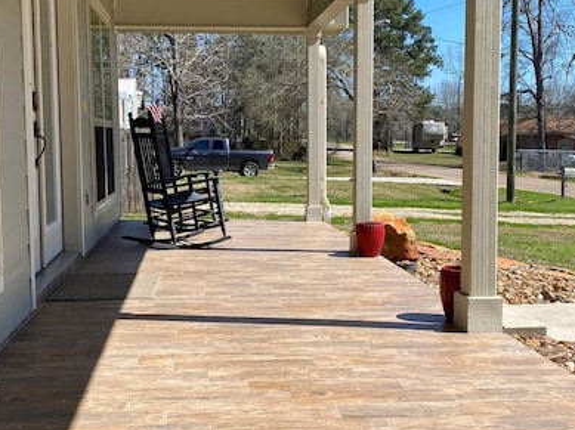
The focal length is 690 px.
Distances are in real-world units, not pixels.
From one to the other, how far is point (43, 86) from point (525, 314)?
136 inches

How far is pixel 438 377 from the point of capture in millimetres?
2774

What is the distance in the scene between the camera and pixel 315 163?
25.9 ft

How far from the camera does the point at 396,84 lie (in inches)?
950

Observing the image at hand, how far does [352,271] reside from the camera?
5.05 m

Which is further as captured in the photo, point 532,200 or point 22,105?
point 532,200

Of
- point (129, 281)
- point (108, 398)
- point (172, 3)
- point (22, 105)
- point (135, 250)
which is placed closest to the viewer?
point (108, 398)

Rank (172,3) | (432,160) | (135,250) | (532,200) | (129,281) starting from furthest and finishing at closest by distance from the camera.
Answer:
(432,160) > (532,200) > (172,3) > (135,250) > (129,281)

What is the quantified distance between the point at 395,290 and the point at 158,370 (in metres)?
1.99

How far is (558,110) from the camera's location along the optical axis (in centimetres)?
3700

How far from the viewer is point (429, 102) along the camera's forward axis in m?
31.1

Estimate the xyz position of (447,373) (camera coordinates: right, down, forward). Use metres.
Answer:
(0.65, 0.64, 2.83)

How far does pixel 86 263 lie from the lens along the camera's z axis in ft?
17.1

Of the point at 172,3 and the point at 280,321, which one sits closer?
the point at 280,321

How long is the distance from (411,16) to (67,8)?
2457 cm

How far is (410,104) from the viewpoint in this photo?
24.6 meters

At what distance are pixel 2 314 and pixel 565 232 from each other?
28.8 ft

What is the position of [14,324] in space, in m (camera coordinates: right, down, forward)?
(-1.29, 0.52, 3.26)

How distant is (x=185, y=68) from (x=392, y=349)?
1829cm

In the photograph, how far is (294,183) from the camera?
1681cm

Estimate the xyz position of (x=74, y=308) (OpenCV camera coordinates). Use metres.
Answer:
(-1.19, 0.52, 3.85)

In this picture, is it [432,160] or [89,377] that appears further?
[432,160]

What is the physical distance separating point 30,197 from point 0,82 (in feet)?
2.25
